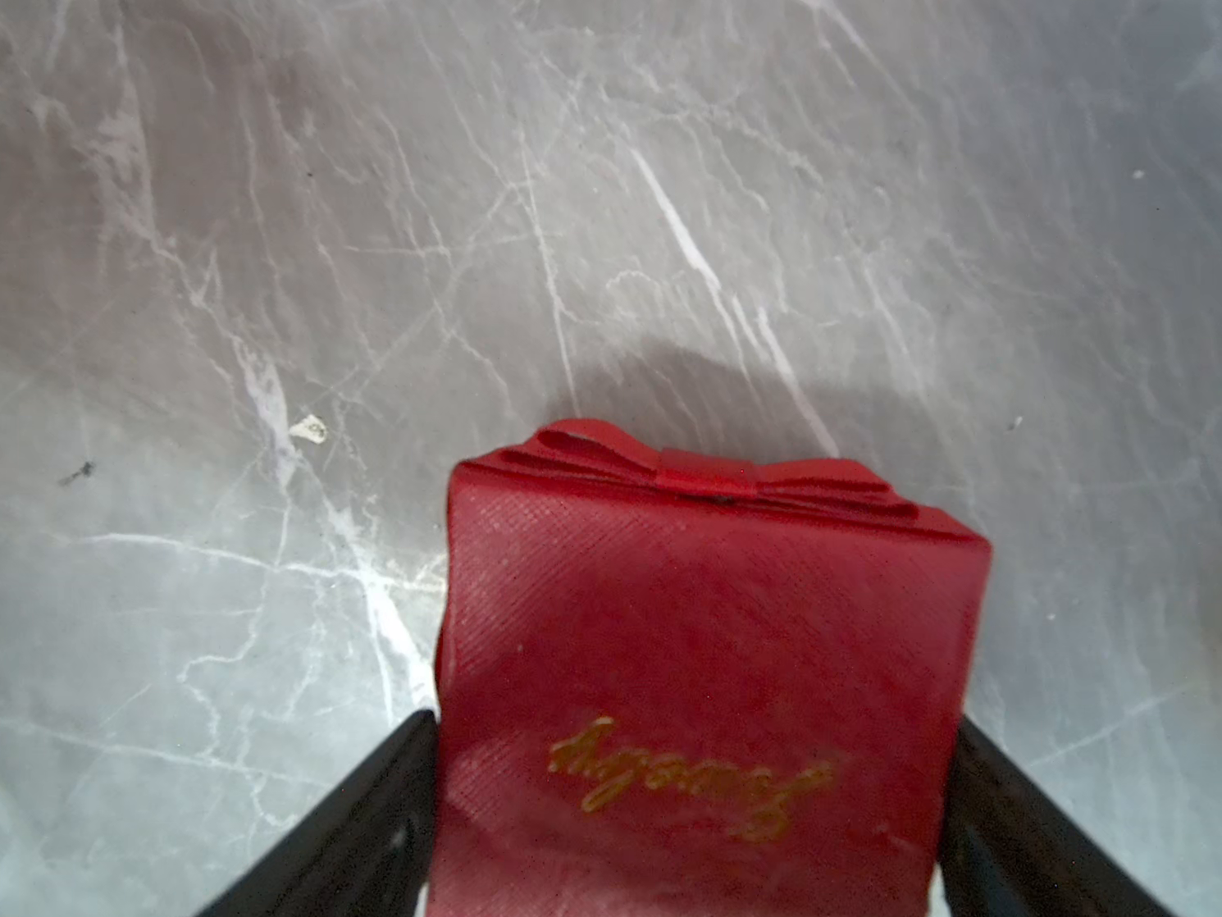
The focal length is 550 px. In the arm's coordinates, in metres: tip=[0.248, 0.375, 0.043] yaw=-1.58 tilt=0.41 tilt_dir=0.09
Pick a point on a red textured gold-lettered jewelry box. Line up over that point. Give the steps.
Red textured gold-lettered jewelry box: at (709, 635)
Spot straight below the gripper: (688, 738)
Gap right in the picture ≈ 0.004 m
Gap up in the picture ≈ 0.021 m
Picture right, in the arm's axes = (cos(yaw), sin(yaw)) = (cos(-1.58), sin(-1.58)) = (-0.009, -1.000)
Picture up, in the arm's axes = (-sin(yaw), cos(yaw)) = (1.000, -0.009)
Move = gap right × picture right + gap up × picture up = 0.004 × (-0.009, -1.000) + 0.021 × (1.000, -0.009) = (0.021, -0.004) m
Goal = tip + move = (0.248, 0.375) + (0.021, -0.004) = (0.269, 0.371) m
Length of the move = √(0.021² + (-0.004)²) = 0.021 m
Lined up before moving (within 0.02 m)? 0.021 ≥ 0.02, so no
